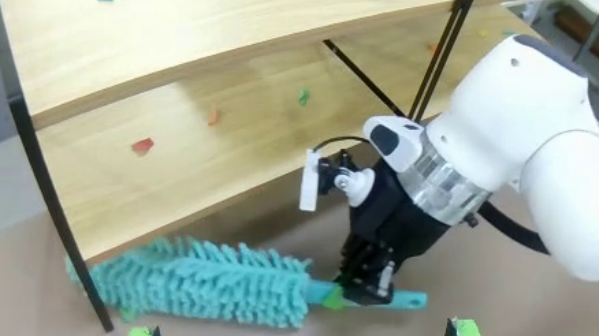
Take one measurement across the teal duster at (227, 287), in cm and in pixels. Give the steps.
Real span ~ 8.6 cm
Edges: (226, 320), (230, 246)
Span in the image = sqrt((230 - 226)**2 + (320 - 246)**2) = 74 px
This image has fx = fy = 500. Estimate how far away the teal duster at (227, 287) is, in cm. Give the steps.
Depth = focal length * real span / span in the image = 500 * 8.6 / 74 = 58.1 cm
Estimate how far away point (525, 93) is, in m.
0.354
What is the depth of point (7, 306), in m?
0.532
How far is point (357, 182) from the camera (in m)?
0.454
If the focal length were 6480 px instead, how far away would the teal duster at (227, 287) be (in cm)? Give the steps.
Depth = focal length * real span / span in the image = 6480 * 8.6 / 74 = 753.1 cm
